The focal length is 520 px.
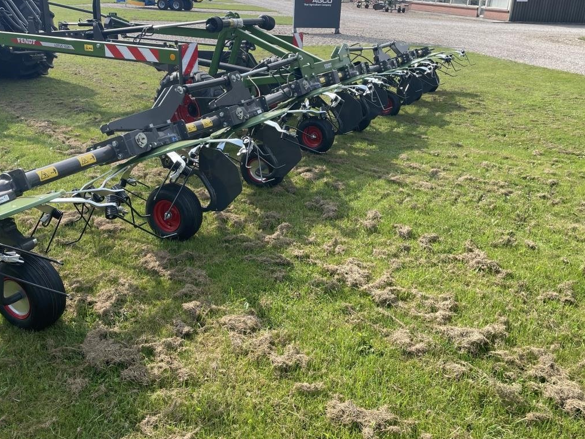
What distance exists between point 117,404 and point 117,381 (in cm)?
16

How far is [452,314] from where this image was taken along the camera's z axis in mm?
3293

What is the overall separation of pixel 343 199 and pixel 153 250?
6.24ft

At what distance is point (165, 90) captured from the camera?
233 inches

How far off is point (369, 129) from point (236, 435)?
5.69 meters

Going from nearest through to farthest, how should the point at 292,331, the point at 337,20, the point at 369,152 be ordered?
1. the point at 292,331
2. the point at 369,152
3. the point at 337,20

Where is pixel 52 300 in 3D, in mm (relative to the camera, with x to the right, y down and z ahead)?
(-1318, 444, 2821)

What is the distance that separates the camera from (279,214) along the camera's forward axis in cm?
459

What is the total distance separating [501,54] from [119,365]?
51.2 feet

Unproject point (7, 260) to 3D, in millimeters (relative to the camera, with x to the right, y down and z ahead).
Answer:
(-1459, 212, 2619)

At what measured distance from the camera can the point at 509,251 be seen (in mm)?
4156

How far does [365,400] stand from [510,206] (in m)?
3.07

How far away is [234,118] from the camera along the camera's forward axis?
4887 millimetres

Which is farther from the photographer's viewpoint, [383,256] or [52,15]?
[52,15]

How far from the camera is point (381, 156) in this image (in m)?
6.26

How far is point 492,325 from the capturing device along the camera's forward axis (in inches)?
127

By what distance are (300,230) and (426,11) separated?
113 feet

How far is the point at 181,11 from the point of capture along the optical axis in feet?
99.7

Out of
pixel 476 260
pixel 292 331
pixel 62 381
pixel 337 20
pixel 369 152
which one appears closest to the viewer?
pixel 62 381

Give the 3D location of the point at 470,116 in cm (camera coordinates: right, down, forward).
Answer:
(279, -162, 835)

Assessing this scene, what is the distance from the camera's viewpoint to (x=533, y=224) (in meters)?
4.62

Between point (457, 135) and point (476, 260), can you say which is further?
point (457, 135)

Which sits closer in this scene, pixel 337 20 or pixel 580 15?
pixel 337 20
